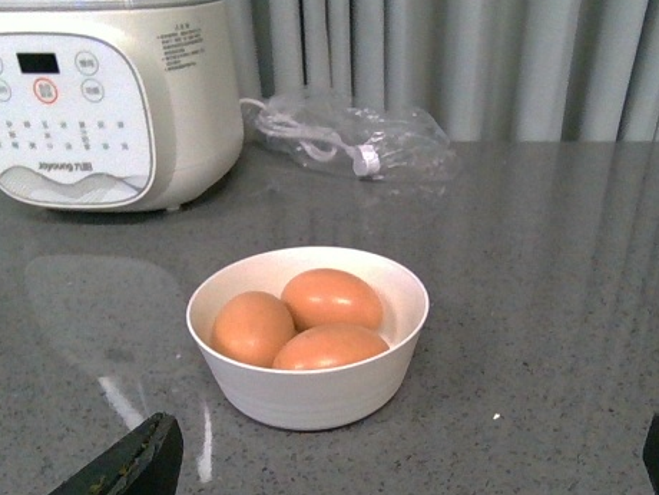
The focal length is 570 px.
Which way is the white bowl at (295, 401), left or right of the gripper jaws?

From what I can see, left.

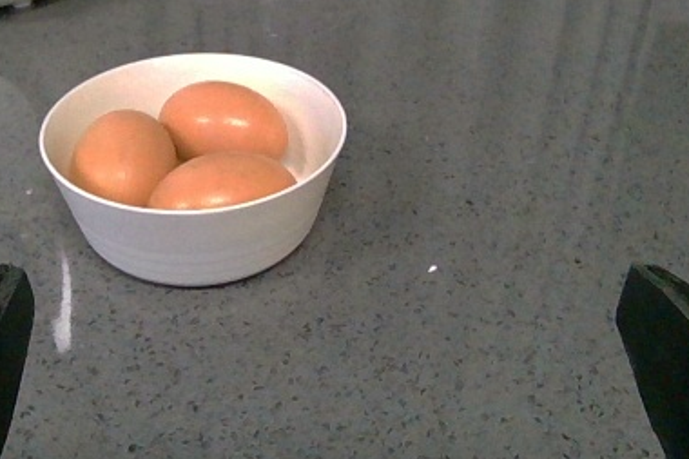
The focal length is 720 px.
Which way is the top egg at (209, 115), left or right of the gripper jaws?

From what I can see, left.

